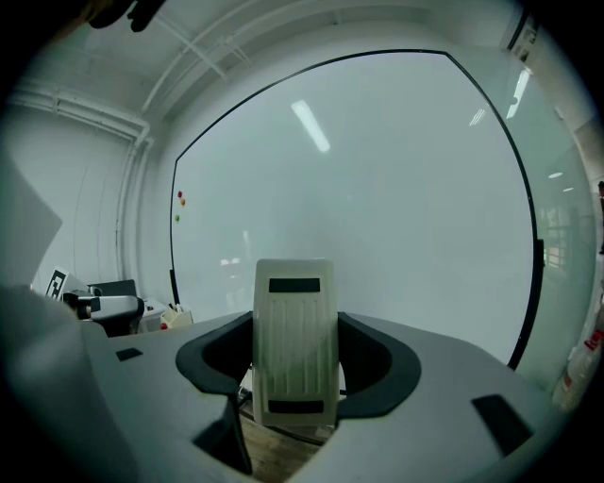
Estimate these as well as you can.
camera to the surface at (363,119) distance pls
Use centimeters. 21.9cm
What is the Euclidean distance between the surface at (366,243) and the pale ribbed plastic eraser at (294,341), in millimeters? 194mm
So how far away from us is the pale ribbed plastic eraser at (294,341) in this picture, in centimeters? 8.4cm
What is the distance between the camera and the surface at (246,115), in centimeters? 34.7cm
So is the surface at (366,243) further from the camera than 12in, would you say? no
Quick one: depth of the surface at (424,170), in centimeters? 18.3cm
